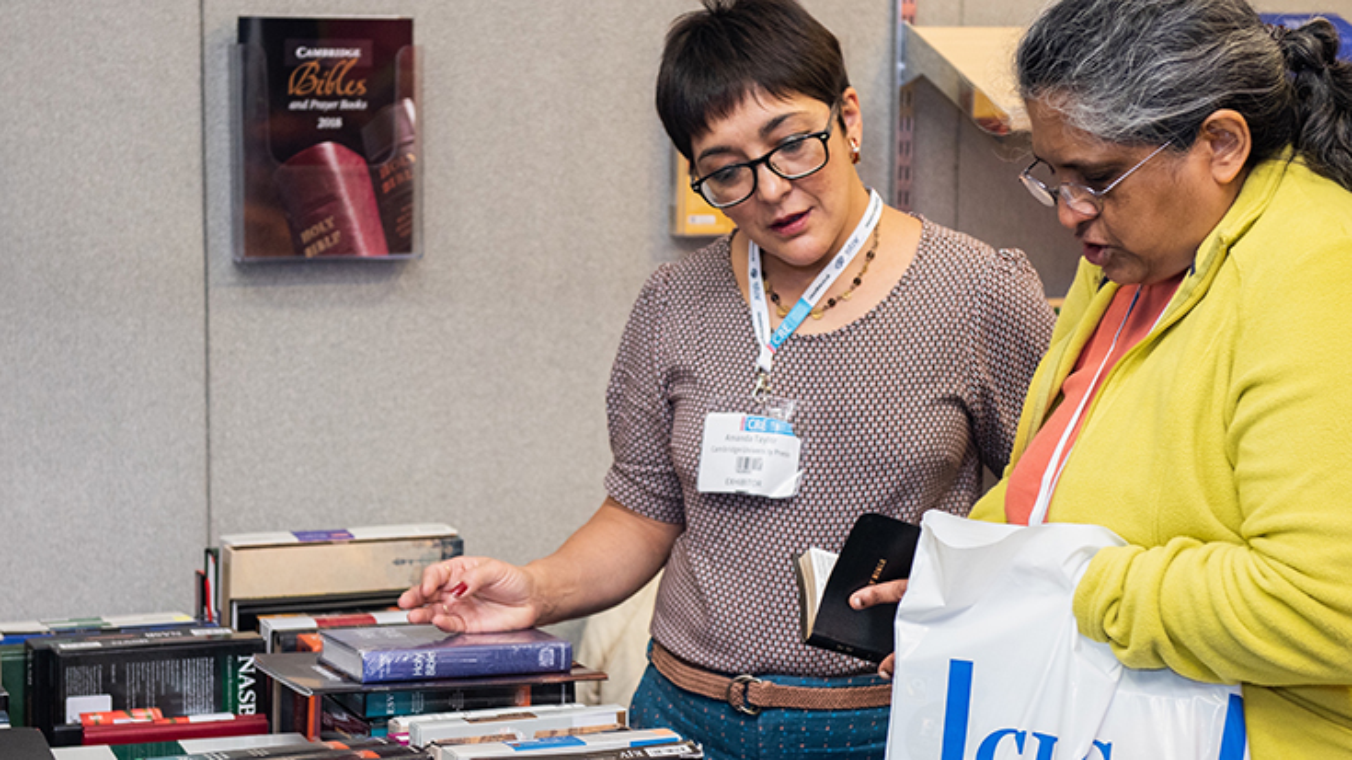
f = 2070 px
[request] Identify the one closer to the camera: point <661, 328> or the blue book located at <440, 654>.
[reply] the blue book located at <440, 654>
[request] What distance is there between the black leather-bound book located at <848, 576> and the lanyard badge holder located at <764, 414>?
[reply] 0.29 meters
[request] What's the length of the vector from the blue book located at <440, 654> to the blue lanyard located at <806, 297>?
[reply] 0.51 meters
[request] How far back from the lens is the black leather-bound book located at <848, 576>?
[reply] 1.76 meters
